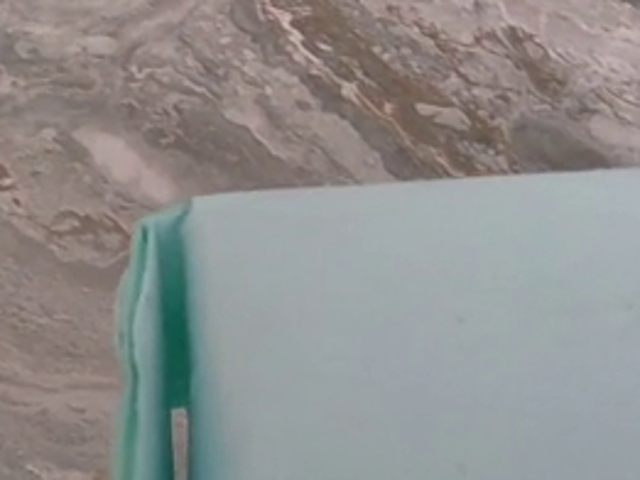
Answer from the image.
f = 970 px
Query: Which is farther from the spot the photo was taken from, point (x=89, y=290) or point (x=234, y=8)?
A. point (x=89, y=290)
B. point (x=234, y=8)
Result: B
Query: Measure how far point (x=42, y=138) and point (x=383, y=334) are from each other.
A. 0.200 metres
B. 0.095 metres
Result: A
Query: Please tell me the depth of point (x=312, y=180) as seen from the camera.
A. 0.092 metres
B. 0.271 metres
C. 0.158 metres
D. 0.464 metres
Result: B
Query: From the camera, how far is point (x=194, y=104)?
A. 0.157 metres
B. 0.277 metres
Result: B
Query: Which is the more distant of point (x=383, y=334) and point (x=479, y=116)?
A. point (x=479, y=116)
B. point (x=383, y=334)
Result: A
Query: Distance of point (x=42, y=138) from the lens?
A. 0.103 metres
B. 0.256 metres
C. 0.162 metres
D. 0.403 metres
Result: B
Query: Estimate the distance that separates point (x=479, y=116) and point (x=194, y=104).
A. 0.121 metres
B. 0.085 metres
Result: B
